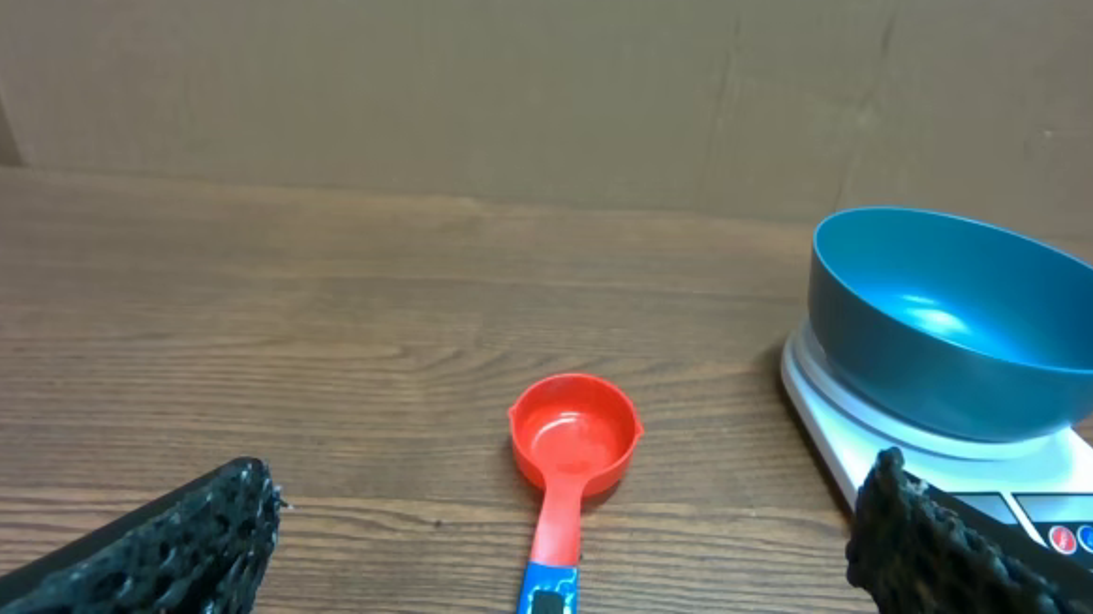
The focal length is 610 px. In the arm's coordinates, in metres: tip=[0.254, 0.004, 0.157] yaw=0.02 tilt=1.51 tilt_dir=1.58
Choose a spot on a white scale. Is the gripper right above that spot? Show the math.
White scale: pixel (1043, 483)
Where the gripper would land: below the image
Error right in the image ≈ 0.254 m
Error up in the image ≈ 0.150 m
Image right, in the arm's axes = (cos(yaw), sin(yaw)) = (cos(0.02), sin(0.02)) = (1.000, 0.020)
Image up, in the arm's axes = (-sin(yaw), cos(yaw)) = (-0.020, 1.000)
Move = error right × image right + error up × image up = 0.254 × (1.000, 0.020) + 0.150 × (-0.020, 1.000) = (0.251, 0.155) m
New position = tip + move = (0.254, 0.004) + (0.251, 0.155) = (0.505, 0.159) m
Length of the move = √(0.251² + 0.155²) = 0.295 m
Lined up (within 0.02 m)? 0.295 ≥ 0.02, so no
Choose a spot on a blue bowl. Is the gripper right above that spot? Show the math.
Blue bowl: pixel (979, 331)
Where the gripper would land: below the image
Error right in the image ≈ 0.272 m
Error up in the image ≈ 0.254 m
Image right, in the arm's axes = (cos(yaw), sin(yaw)) = (cos(0.02), sin(0.02)) = (1.000, 0.020)
Image up, in the arm's axes = (-sin(yaw), cos(yaw)) = (-0.020, 1.000)
Move = error right × image right + error up × image up = 0.272 × (1.000, 0.020) + 0.254 × (-0.020, 1.000) = (0.267, 0.259) m
New position = tip + move = (0.254, 0.004) + (0.267, 0.259) = (0.521, 0.263) m
Length of the move = √(0.267² + 0.259²) = 0.372 m
Lined up (within 0.02 m)? 0.372 ≥ 0.02, so no
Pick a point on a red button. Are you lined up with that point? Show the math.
Red button: pixel (1058, 530)
Where the gripper would land: below the image
Error right in the image ≈ 0.246 m
Error up in the image ≈ 0.124 m
Image right, in the arm's axes = (cos(yaw), sin(yaw)) = (cos(0.02), sin(0.02)) = (1.000, 0.020)
Image up, in the arm's axes = (-sin(yaw), cos(yaw)) = (-0.020, 1.000)
Move = error right × image right + error up × image up = 0.246 × (1.000, 0.020) + 0.124 × (-0.020, 1.000) = (0.244, 0.129) m
New position = tip + move = (0.254, 0.004) + (0.244, 0.129) = (0.498, 0.133) m
Length of the move = √(0.244² + 0.129²) = 0.276 m
Lined up (within 0.02 m)? 0.276 ≥ 0.02, so no
